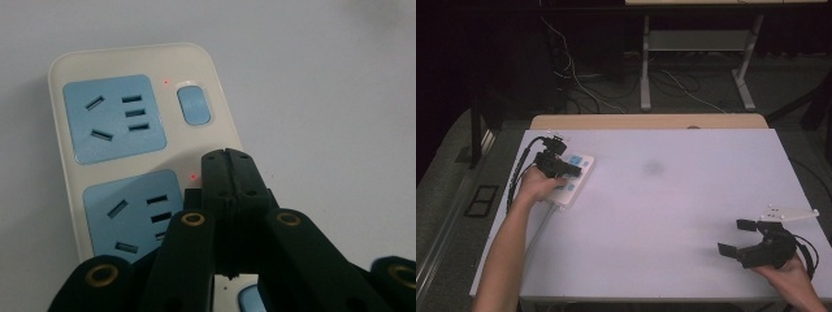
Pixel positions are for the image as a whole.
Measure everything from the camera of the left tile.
Question: Could you tell me whether the blue rocker switch @ (194, 103) would fit into a gap 30 mm wide? Return a boolean.
Answer: true

Question: Q: distance between the white power strip @ (112, 72) and the blue rocker switch @ (194, 103), in mm? No need to be exact. Reply in plain English.
Answer: Close to 36 mm.

